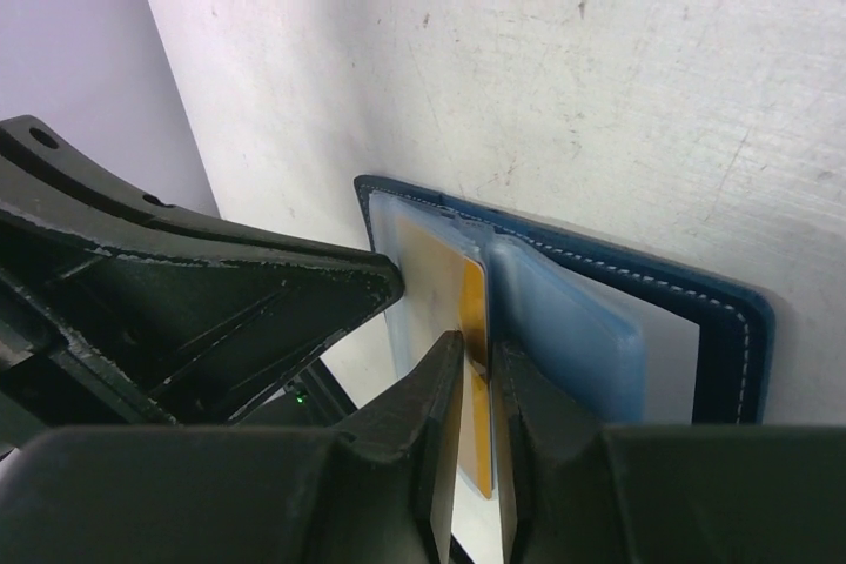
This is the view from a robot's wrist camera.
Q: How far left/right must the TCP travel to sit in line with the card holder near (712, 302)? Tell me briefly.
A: Probably 44 mm right.
